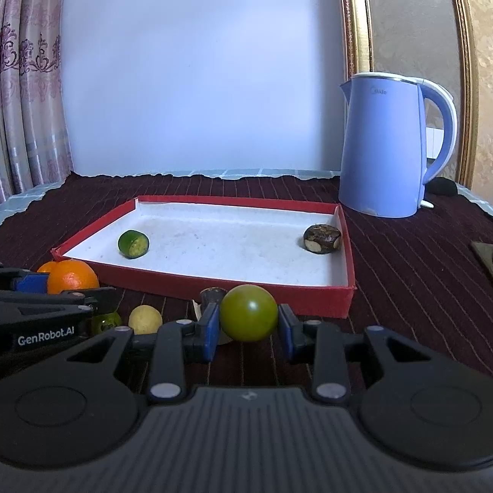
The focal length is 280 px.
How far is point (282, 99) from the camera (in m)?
0.83
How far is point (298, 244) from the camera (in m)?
0.34
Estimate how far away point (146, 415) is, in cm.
4.7
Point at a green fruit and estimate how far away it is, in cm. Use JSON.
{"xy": [248, 308], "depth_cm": 12.8}
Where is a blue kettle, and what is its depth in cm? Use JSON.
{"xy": [385, 173], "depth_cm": 40.4}
